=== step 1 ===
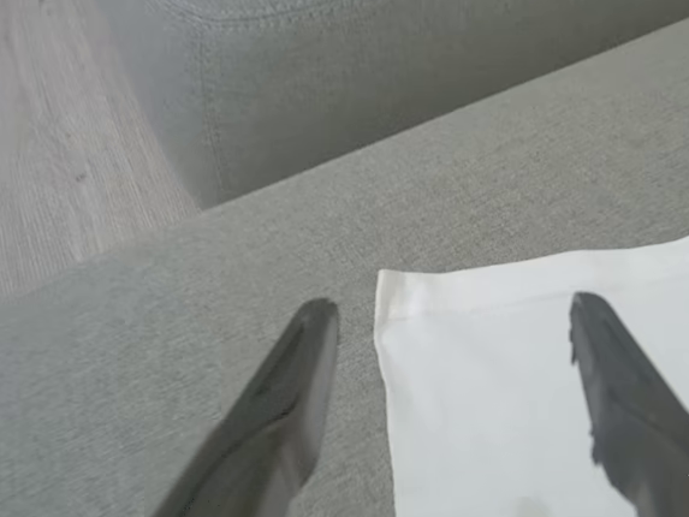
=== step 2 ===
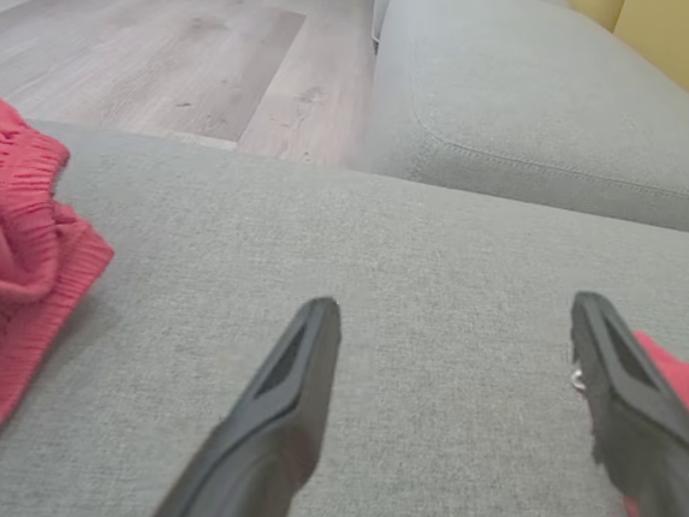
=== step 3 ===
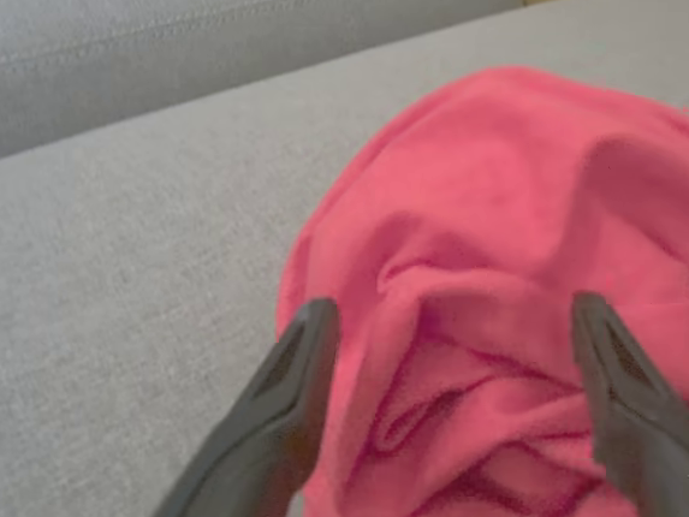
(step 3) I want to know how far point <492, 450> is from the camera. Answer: 3.8 inches
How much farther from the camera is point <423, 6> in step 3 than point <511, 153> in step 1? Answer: 11.4 inches
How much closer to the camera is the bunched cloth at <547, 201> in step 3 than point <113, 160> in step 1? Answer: 25.6 inches
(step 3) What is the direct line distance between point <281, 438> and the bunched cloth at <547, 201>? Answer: 2.7 inches
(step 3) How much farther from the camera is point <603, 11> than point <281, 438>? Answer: 11.1 inches
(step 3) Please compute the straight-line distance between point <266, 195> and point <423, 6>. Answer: 14.7 inches
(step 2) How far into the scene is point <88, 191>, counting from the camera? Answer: 14.2 inches
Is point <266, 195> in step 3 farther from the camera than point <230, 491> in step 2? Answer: yes
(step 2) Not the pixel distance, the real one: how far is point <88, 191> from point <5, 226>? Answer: 4.7 inches
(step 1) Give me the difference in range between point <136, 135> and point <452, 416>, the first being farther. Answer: 23.5 inches
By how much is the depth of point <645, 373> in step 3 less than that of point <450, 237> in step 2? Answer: 11.3 inches
